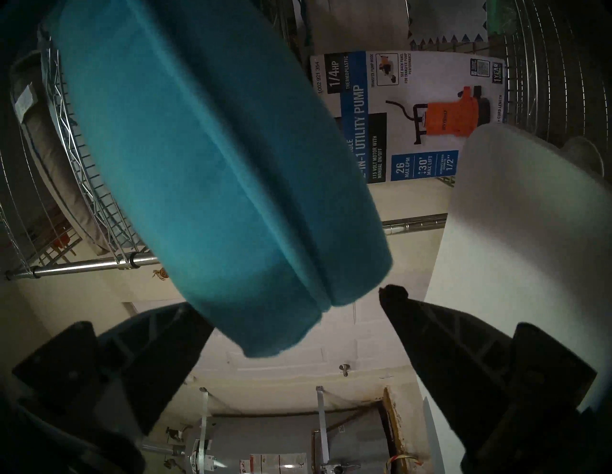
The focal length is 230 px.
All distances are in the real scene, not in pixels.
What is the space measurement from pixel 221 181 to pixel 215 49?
0.038 meters

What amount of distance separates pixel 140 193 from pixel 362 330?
54.95 inches

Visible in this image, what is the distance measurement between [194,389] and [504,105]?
7.249ft

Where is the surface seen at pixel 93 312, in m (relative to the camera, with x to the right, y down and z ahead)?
(-1.309, 0.483, 1.218)

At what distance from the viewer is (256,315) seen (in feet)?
0.289

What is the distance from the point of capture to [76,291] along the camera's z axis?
1138mm

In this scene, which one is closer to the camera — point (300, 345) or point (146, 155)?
point (146, 155)

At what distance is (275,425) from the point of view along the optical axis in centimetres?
154.2

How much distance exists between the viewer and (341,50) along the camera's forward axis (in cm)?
64.4

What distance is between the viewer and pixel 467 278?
0.249 meters

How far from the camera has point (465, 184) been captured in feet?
0.770

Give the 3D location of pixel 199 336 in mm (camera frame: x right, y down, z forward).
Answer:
(-43, 42, 91)

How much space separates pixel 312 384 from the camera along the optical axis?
59.86 inches

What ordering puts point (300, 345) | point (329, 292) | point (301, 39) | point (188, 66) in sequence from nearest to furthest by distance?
1. point (188, 66)
2. point (329, 292)
3. point (301, 39)
4. point (300, 345)

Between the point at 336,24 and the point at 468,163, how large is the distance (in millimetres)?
680

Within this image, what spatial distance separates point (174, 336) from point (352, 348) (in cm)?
149.3

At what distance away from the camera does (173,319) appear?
79 mm

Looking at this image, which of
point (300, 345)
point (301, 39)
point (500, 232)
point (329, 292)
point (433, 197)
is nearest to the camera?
point (329, 292)

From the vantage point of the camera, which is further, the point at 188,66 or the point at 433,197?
the point at 433,197

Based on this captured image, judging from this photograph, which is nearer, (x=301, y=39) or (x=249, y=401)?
(x=301, y=39)

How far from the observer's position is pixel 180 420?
5.978ft

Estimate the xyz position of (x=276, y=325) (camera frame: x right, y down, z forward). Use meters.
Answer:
(-0.011, 0.036, 0.091)

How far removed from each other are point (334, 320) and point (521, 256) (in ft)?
3.891
